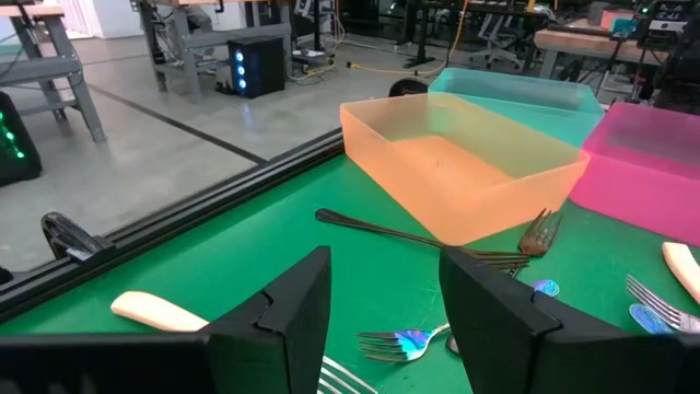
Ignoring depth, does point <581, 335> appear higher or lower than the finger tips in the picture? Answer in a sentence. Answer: In the picture, point <581, 335> appears lower than the finger tips.
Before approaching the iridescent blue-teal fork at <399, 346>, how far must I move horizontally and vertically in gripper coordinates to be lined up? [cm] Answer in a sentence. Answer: Shift 2.1 centimetres to the right and 12.3 centimetres down.
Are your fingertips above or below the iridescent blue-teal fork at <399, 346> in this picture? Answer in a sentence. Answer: In the picture, the fingertips are above the iridescent blue-teal fork at <399, 346>.
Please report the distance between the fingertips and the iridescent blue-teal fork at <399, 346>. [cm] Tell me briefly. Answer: Something like 15.9 centimetres.
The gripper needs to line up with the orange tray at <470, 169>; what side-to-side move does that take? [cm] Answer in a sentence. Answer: I'd say 14.6 centimetres to the right.
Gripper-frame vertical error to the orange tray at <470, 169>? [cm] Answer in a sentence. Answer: The gripper's vertical error to the orange tray at <470, 169>, expressed in its own frame, is 6.7 centimetres down.
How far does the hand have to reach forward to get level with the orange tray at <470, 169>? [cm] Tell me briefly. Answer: 36.6 centimetres ahead.
